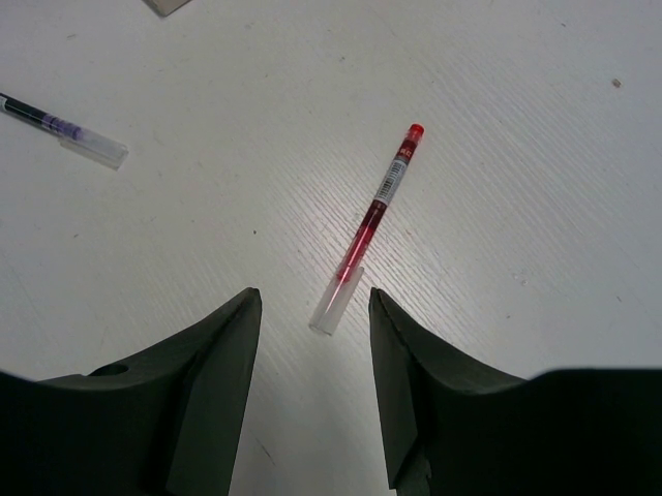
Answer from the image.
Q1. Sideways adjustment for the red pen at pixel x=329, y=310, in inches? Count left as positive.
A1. -0.2

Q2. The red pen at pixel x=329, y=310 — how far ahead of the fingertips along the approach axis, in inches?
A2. 1.7

